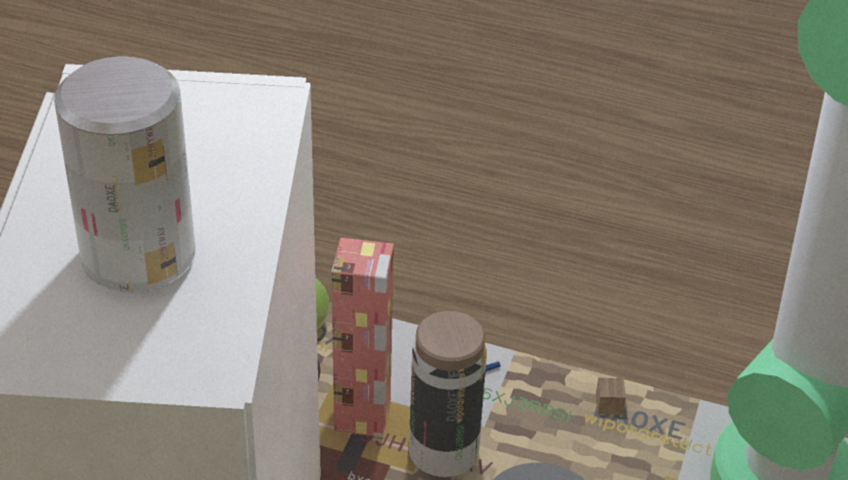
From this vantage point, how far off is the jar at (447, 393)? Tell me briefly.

It's about 1.23 metres away.

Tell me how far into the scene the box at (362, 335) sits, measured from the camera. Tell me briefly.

I'd estimate 1.26 metres.

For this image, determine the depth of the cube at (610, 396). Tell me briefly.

Approximately 1.35 metres.

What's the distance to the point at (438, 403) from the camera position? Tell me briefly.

Estimated at 1.24 metres.

